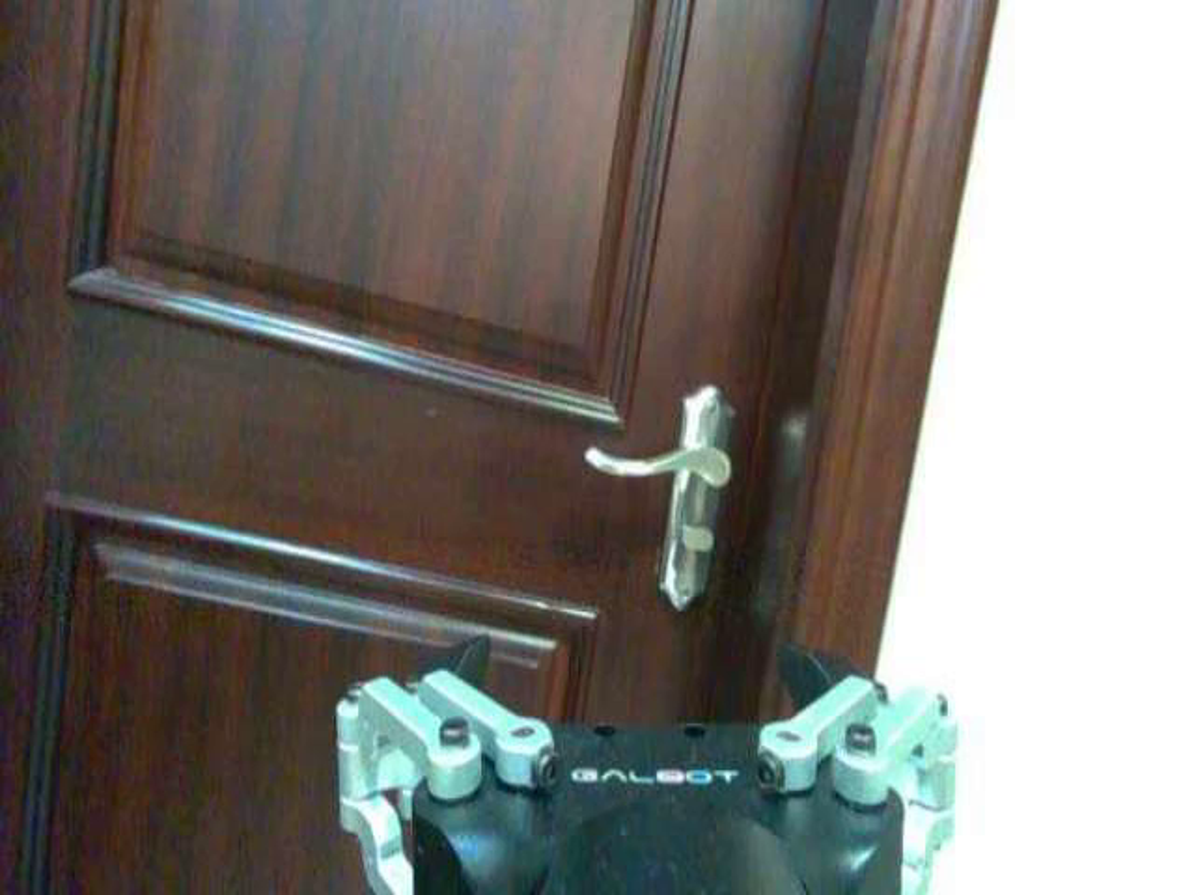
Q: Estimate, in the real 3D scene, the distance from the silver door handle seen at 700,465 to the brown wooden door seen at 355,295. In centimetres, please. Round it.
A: About 30 centimeters, straight-line.
